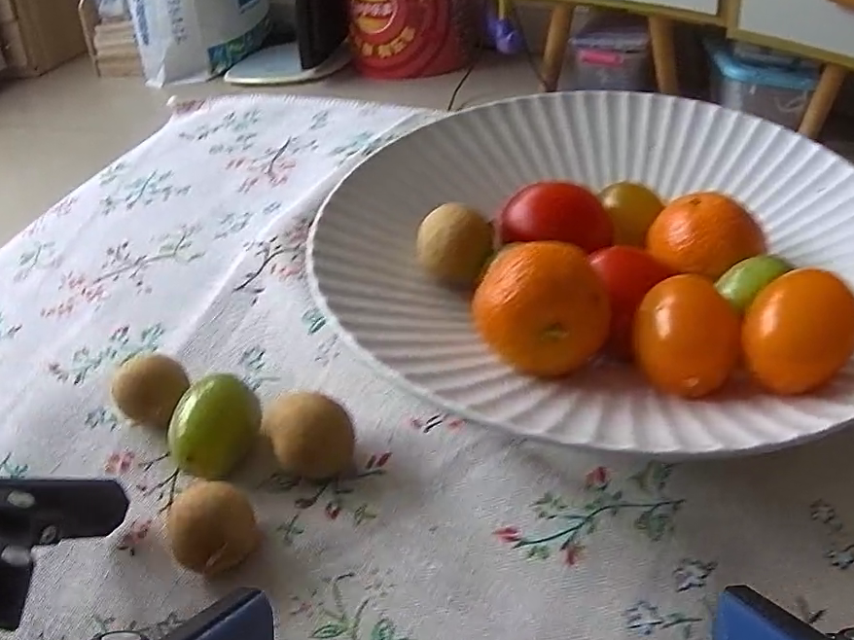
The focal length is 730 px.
Prompt: What's the 3D distance the orange tomato @ (684, 325) to the brown fruit @ (311, 435)?
Options: 105mm | 147mm | 53mm | 75mm
Response: 105mm

Prompt: How wide does the hand have to open to take the brown fruit @ (311, 435)?
Options: 49mm | 25mm
Response: 25mm

Prompt: Measure the width of the orange tomato @ (684, 325) from the image.
Options: 8mm | 15mm | 4mm | 28mm
Response: 28mm

Prompt: Give the depth of the orange tomato @ (684, 325) relative to the camera.
Options: 182mm | 1804mm | 840mm | 391mm
Response: 182mm

